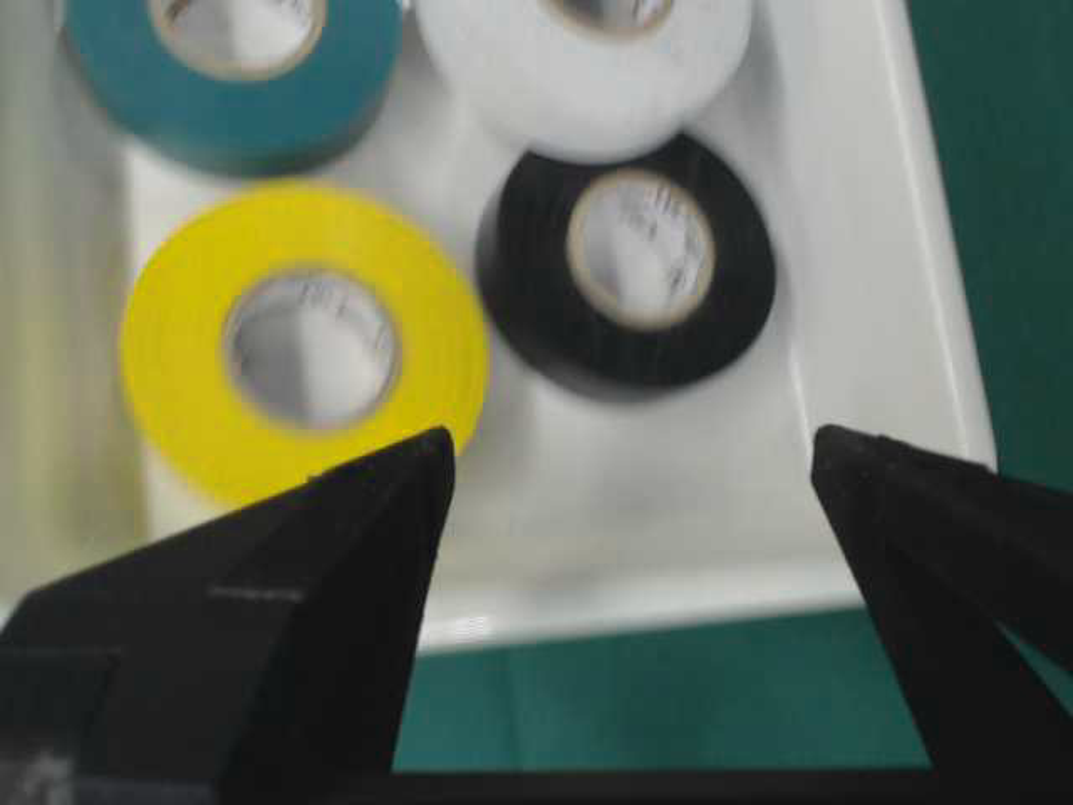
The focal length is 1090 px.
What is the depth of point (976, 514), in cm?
10.6
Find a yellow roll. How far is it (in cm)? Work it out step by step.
Pixel: (304, 344)
Edge pixels: (124, 376), (469, 293)
Apparent size = √((469 − 124)² + (376 − 293)²) = 355 px
Actual size ≈ 7.4 cm
Depth = focal length × actual size / apparent size = 1090 × 7.4 / 355 = 22.7 cm
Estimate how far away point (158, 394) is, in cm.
21.6
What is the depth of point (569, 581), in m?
0.21
